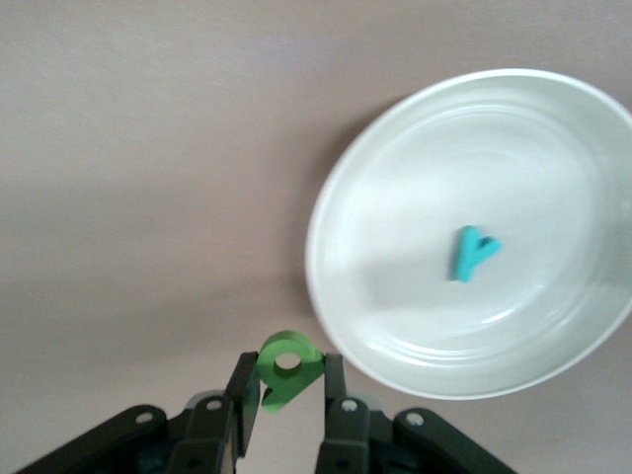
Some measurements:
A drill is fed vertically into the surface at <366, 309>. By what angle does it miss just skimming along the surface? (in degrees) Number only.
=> 73
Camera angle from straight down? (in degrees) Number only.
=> 19
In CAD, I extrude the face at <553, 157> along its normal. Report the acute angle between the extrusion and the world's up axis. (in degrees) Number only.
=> 13
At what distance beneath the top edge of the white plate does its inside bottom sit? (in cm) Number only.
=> 2.0
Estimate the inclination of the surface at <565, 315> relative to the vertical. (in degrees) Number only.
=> 64
